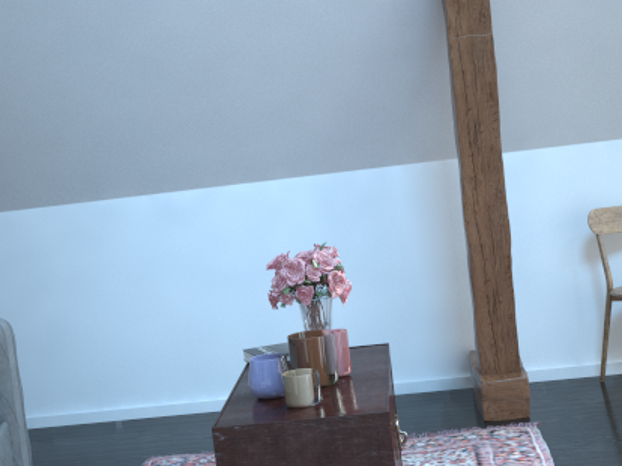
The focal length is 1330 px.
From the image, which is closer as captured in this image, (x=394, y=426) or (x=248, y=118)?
(x=394, y=426)

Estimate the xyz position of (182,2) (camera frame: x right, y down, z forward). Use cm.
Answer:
(-47, -85, 489)

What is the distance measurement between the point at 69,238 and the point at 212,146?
762mm

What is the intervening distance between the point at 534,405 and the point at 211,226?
1506mm

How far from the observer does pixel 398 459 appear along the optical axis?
374cm

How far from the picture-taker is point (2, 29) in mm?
4946

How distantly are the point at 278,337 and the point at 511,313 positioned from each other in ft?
3.54

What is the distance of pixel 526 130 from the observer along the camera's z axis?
5406mm

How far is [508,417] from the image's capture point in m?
4.96

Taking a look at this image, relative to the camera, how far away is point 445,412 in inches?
204

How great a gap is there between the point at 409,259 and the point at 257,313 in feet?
2.21

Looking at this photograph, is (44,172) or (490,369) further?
(44,172)

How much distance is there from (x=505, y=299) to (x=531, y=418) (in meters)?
0.44

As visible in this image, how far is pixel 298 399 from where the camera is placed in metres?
3.28

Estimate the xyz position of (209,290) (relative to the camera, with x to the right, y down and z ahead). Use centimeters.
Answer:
(-43, 24, 561)

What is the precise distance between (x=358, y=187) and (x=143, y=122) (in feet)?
3.05

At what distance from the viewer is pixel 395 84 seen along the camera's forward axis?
521 centimetres

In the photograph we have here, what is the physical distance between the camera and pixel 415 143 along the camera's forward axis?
17.8 ft

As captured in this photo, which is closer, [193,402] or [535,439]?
[535,439]

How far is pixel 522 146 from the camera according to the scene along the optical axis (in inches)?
215

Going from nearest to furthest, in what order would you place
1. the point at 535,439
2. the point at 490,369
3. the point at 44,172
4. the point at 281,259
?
the point at 281,259
the point at 535,439
the point at 490,369
the point at 44,172

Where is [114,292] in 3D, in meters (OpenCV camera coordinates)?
(-0.84, 0.25, 5.64)

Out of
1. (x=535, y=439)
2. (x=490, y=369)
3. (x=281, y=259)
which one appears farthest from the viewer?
(x=490, y=369)
